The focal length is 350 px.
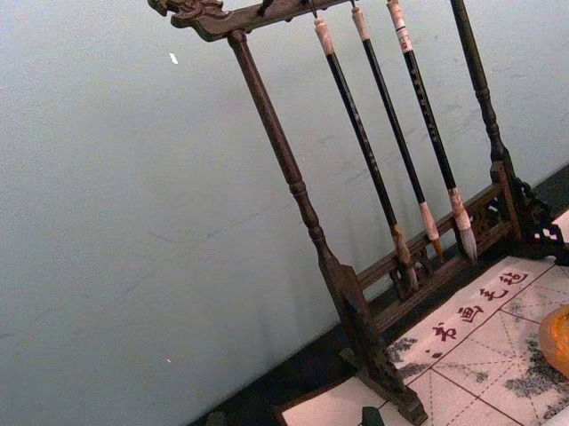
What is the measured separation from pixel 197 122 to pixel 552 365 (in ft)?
1.176

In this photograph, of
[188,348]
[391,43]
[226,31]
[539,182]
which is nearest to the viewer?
[226,31]

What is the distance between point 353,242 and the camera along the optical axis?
1.448ft

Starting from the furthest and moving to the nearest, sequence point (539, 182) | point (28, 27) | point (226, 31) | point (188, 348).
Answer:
point (539, 182)
point (188, 348)
point (28, 27)
point (226, 31)

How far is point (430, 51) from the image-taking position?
0.439 m

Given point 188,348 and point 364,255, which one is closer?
point 188,348

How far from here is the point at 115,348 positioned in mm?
359

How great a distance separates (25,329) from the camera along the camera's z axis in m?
0.328

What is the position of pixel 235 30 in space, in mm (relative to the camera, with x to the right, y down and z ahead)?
(-33, -114, 223)

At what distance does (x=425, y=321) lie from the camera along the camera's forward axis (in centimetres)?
32.1

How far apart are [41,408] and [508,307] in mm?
454

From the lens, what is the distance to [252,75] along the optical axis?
0.224 meters

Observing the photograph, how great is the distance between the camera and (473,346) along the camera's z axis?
0.943 ft

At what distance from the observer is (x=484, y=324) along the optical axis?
30.1 cm

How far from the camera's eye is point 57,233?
325 millimetres

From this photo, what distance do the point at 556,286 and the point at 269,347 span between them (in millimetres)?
300

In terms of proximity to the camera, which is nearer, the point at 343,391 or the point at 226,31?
the point at 226,31

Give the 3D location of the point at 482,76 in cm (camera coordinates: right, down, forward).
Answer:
(17.5, -11.7, 31.0)

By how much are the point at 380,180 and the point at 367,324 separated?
0.112 meters

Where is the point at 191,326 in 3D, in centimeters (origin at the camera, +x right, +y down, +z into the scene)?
(-10.4, 13.0, 38.4)

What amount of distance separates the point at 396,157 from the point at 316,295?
0.200 m

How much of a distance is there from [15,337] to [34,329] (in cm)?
1.6

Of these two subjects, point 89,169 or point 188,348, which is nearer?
point 89,169
